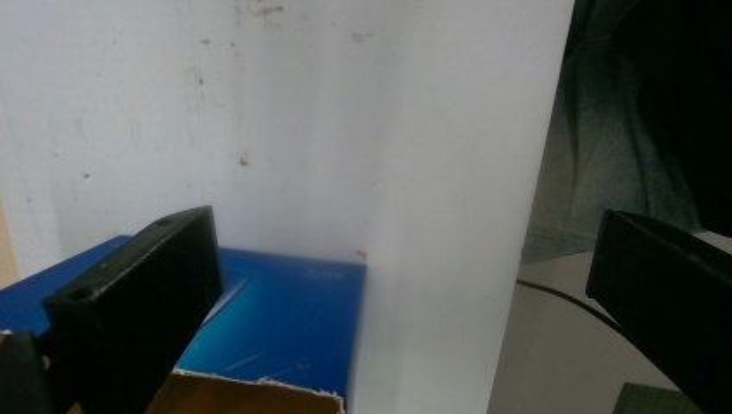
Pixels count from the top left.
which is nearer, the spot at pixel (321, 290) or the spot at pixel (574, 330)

spot at pixel (321, 290)

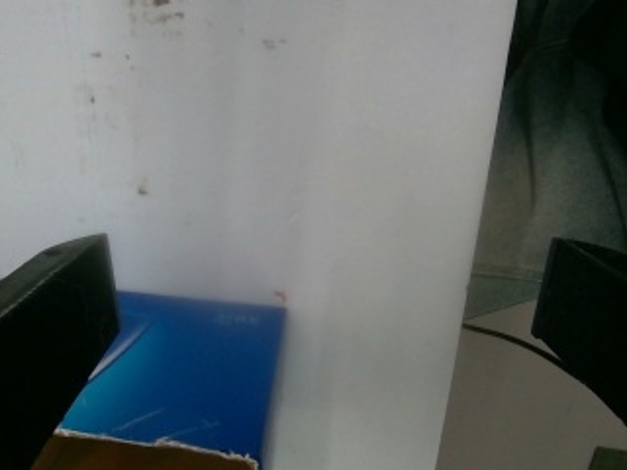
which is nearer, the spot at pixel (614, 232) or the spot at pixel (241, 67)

spot at pixel (241, 67)

